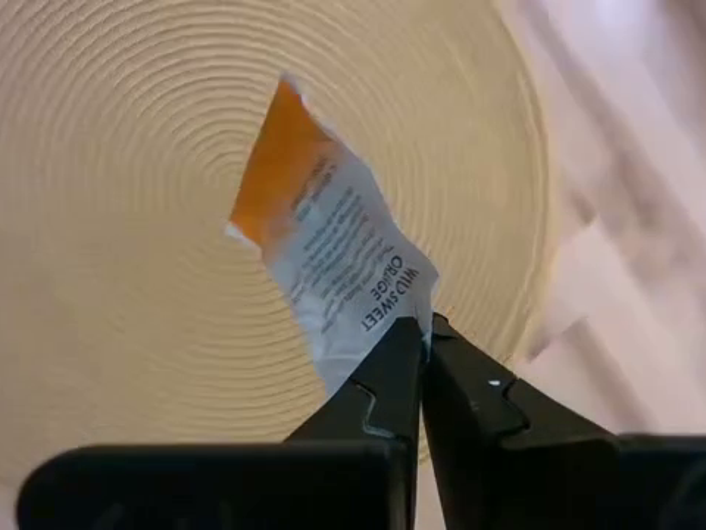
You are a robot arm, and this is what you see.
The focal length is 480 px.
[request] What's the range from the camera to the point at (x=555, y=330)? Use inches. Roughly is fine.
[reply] 11
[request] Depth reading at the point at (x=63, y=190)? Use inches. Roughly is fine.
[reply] 9
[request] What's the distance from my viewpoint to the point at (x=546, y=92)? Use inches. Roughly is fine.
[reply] 11
